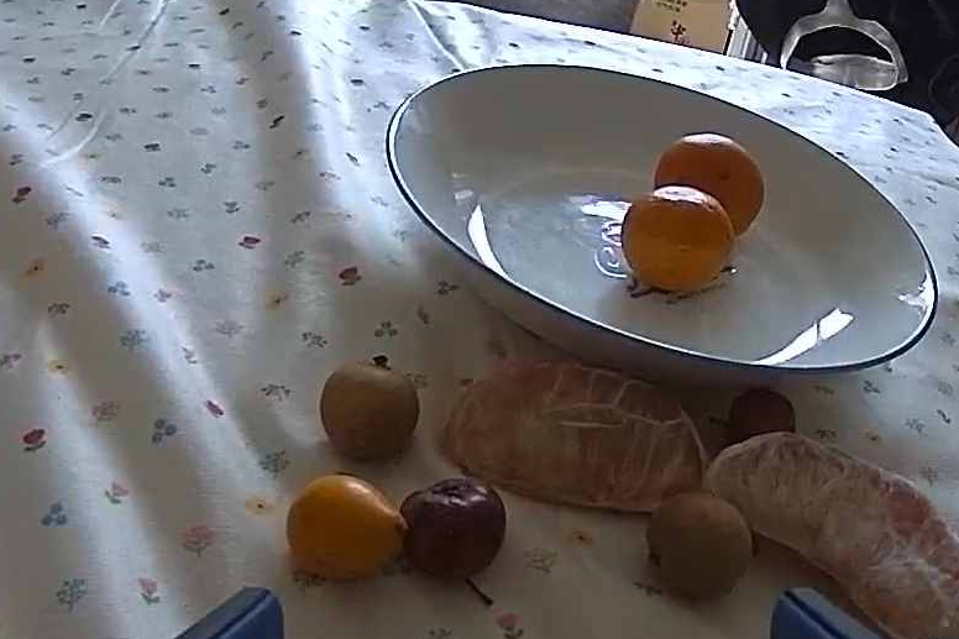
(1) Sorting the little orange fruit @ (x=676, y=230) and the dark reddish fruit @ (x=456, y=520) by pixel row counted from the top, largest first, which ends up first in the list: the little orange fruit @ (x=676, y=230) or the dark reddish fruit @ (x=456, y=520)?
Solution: the dark reddish fruit
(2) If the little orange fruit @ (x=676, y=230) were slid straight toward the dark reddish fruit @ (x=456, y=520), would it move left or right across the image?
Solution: left
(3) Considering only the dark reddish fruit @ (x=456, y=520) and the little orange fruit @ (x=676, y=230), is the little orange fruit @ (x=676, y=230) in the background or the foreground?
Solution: the background
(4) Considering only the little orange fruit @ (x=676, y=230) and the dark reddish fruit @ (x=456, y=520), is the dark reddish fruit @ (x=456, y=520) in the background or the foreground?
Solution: the foreground
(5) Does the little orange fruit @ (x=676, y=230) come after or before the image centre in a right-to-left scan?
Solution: before
